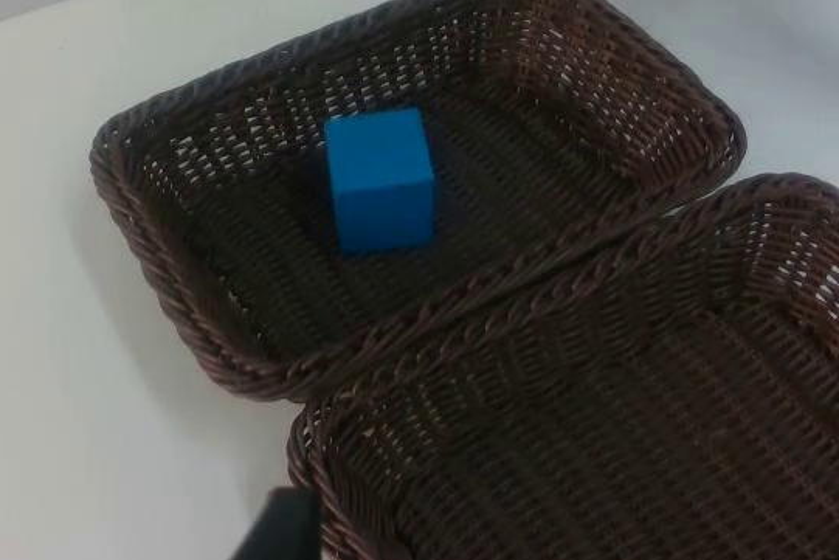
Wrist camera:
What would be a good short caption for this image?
Blue block in a woven basket
Figure out the length of the blue cube at pixel column 380, row 182. I need it in inches. Just the number.
2.8
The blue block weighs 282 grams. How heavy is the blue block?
The blue block weighs 282 grams.
Planning a pinch grasp: is the blue cube at pixel column 380, row 182 narrower than the 1 inch finger gap?
nope
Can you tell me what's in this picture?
Two dark brown woven baskets sit side by side on a pale surface, and one of them holds a blue block.
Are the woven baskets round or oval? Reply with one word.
Rectangular
